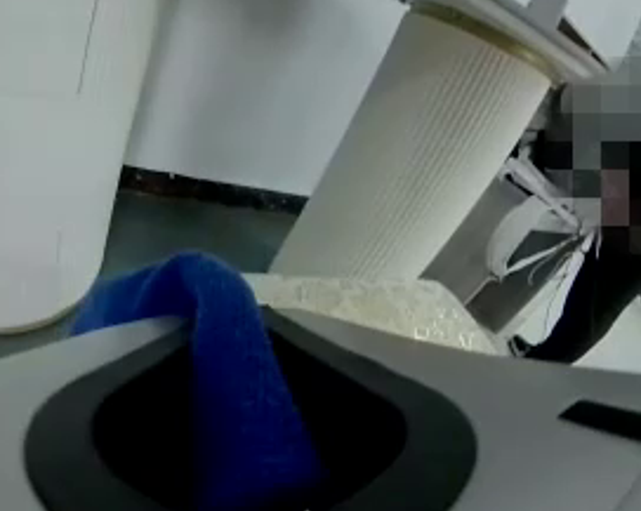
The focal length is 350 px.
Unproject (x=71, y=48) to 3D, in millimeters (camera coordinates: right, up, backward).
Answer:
(-241, 192, -250)

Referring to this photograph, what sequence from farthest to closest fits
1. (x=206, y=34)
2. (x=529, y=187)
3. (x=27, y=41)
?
1. (x=529, y=187)
2. (x=206, y=34)
3. (x=27, y=41)

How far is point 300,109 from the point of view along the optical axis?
3.025 feet

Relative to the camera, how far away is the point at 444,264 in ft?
4.433

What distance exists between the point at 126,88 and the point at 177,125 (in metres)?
0.475

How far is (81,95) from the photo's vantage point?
29.9 cm

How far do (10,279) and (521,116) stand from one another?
829 millimetres

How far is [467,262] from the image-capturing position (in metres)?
1.273

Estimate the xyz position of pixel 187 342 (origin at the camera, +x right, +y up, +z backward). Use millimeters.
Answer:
(-34, -25, -95)

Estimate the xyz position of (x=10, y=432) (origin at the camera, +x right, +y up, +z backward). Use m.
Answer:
(-0.052, -0.037, -0.051)

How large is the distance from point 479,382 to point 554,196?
45.03 inches

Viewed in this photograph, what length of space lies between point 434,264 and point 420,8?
101.8 cm

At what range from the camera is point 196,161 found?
0.914m

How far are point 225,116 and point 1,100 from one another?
2.137 ft

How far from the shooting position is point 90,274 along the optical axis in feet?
1.922

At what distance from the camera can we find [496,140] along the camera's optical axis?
1.810 feet

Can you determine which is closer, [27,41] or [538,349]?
[27,41]

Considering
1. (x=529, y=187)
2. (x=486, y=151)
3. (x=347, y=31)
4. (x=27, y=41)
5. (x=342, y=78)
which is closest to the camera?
(x=27, y=41)

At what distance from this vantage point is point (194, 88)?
0.755 meters

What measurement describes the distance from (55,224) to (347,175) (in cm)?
48.8

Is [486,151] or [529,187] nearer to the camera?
[486,151]

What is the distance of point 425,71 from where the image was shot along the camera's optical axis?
1.639 feet
